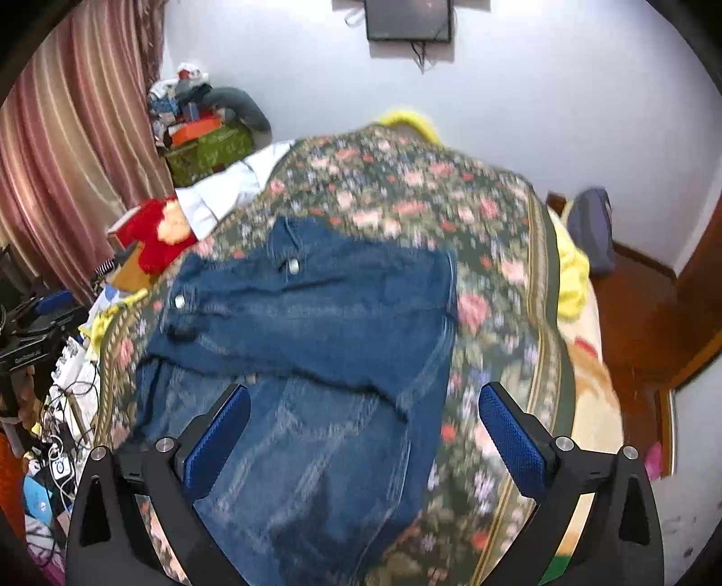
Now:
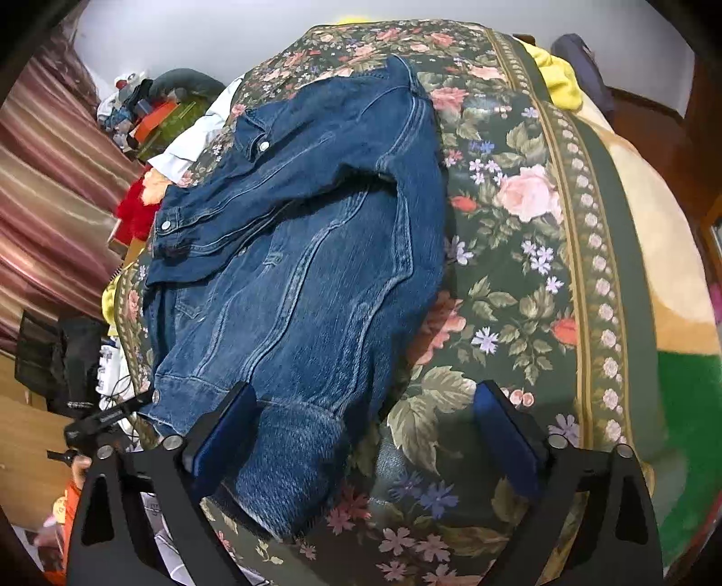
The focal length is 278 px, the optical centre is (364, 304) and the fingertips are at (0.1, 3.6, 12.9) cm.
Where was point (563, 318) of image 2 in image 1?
[481, 532]
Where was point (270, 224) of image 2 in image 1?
[285, 375]
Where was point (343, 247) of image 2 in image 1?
[354, 458]
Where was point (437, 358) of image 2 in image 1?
[399, 549]
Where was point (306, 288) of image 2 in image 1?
[321, 482]
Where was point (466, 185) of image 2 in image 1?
[454, 413]
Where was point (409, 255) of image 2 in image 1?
[401, 492]
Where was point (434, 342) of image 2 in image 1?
[399, 540]
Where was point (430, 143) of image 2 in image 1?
[443, 382]
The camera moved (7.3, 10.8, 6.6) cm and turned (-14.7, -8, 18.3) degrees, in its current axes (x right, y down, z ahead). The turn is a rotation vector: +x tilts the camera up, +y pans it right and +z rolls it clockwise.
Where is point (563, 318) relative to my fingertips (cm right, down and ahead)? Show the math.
Same point in image 1: (481, 532)
Lens distortion: too large to triangulate
Depth ≈ 13.4 cm
Right of the camera ≈ 11.9 cm
Down from the camera ≈ 0.9 cm
From the fingertips = (right, down, depth) − fingertips = (11.9, 0.9, 13.4) − (0.1, 3.6, 12.9) = (11.8, -2.7, 0.5) cm
Would closing now pinch that exact spot? no
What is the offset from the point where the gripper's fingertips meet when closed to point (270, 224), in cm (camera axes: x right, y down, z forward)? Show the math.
Same point in image 1: (285, 375)
Lens distortion: too large to triangulate
Depth ≈ 29.0 cm
Right of the camera ≈ -10.5 cm
Down from the camera ≈ -9.0 cm
From the fingertips = (right, down, depth) − fingertips = (-10.5, -9.0, 29.0) − (0.1, 3.6, 12.9) = (-10.6, -12.6, 16.1) cm
Would closing now pinch that exact spot? no
